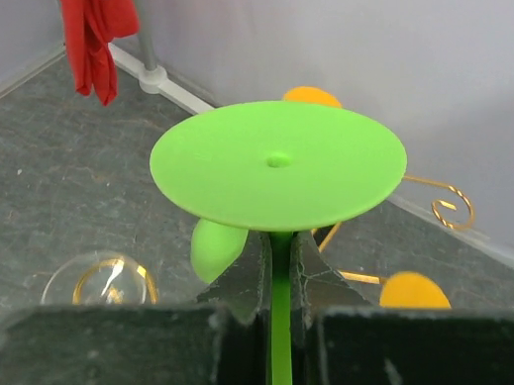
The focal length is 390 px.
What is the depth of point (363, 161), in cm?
11.2
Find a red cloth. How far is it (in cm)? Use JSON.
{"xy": [94, 21], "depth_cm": 45.2}
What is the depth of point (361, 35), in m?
0.545
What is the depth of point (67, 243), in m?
0.595
